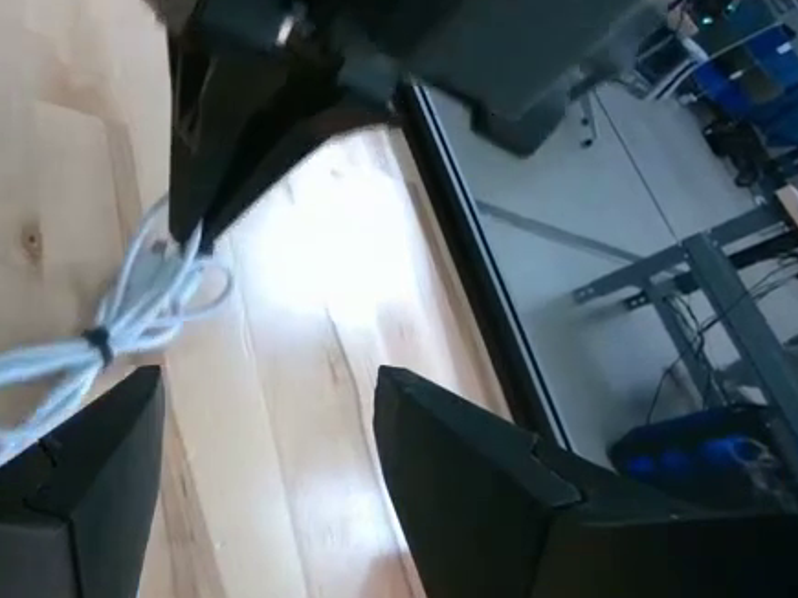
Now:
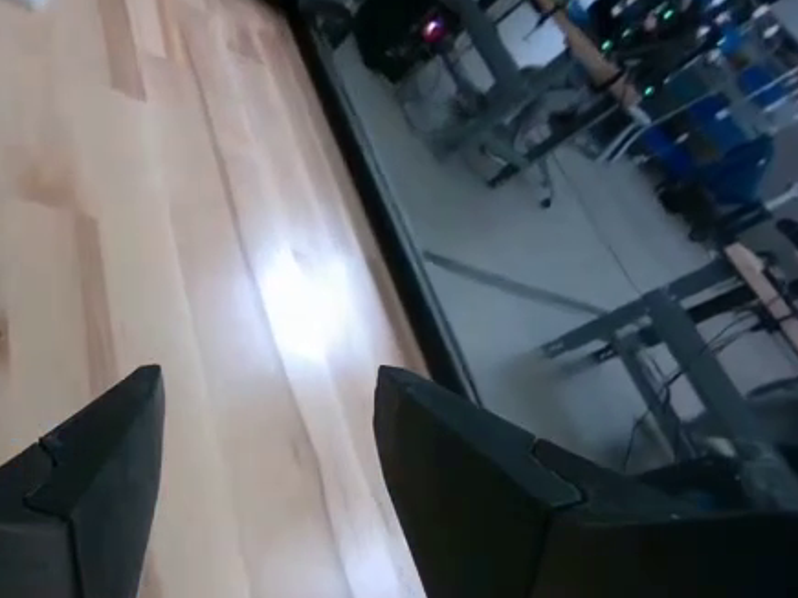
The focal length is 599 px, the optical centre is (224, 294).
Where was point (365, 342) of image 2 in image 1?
[407, 266]
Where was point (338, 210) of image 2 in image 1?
[378, 130]
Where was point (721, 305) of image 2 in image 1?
[766, 251]
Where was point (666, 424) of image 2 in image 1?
[698, 372]
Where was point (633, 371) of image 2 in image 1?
[666, 318]
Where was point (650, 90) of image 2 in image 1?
[708, 21]
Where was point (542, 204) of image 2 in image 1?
[582, 144]
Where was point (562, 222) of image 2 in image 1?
[602, 165]
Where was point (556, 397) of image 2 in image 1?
[584, 343]
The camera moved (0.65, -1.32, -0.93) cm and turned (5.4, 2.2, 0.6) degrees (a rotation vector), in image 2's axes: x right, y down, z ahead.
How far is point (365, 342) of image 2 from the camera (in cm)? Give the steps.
In image 1: (407, 266)
Lens distortion: small
With the camera's turn undone = (407, 266) rotated by (-5.4, -2.2, -0.6) degrees = (382, 321)
Disparity in y = 321 - 342 = -21 px
Pixels from centre = 321 - 294 = 27 px
Depth = (focal length * move down - pixels from centre * move ahead) / disparity = (599 * (-1.32) - 27 * (-0.93)) / (-21) = (-790.68 - (-25.11)) / (-21) = -765.57 / (-21) = 36.5 cm
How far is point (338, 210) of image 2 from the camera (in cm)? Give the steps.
In image 1: (378, 130)
Lens distortion: small
With the camera's turn undone = (378, 130) rotated by (-5.4, -2.2, -0.6) degrees = (349, 189)
Disparity in y = 189 - 210 = -21 px
Pixels from centre = 189 - 294 = -105 px
Depth = (focal length * move down - pixels from centre * move ahead) / disparity = (599 * (-1.32) - (-105) * (-0.93)) / (-21) = (-790.68 - 97.65) / (-21) = -888.33 / (-21) = 42.3 cm
